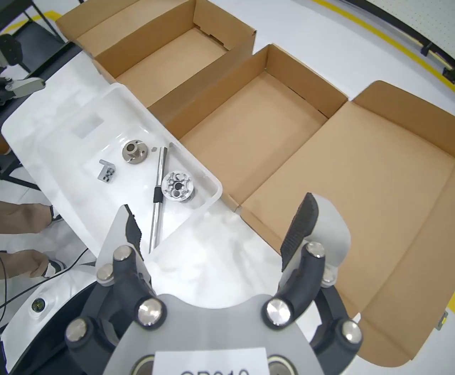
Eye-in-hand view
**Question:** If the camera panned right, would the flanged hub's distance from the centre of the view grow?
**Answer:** Yes.

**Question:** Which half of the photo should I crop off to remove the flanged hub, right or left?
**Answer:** Left.

